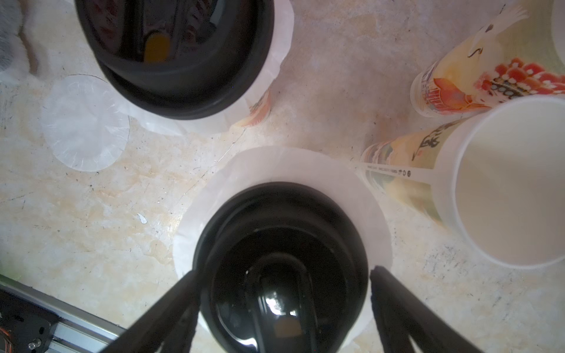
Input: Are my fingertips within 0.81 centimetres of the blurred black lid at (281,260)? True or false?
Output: False.
